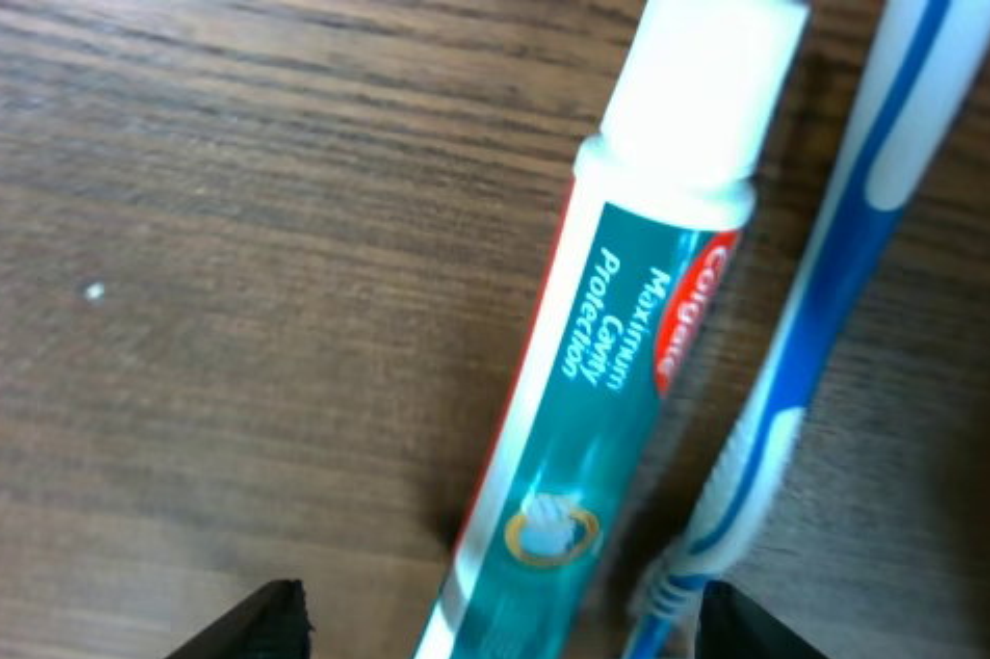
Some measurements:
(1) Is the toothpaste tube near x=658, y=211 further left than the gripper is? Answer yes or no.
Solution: no
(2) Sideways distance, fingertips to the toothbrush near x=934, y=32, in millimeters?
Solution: 48mm to the right, approximately.
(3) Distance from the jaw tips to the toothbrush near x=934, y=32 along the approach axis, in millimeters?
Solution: 12mm or so.
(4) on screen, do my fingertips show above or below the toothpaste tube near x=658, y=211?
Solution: In the image, the fingertips are below the toothpaste tube near x=658, y=211.
